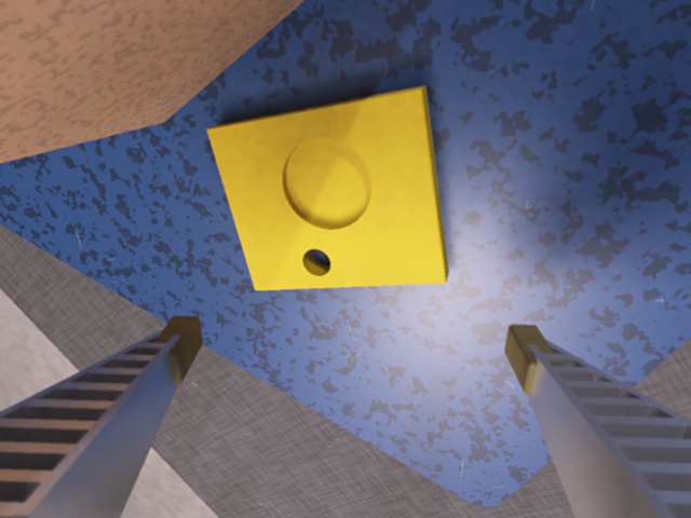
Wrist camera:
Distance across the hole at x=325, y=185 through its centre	3.2 cm
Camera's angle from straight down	31°
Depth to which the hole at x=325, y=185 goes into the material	0.4 cm
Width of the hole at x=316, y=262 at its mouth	1.1 cm
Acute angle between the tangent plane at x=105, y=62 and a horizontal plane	90°
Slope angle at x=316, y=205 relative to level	0°
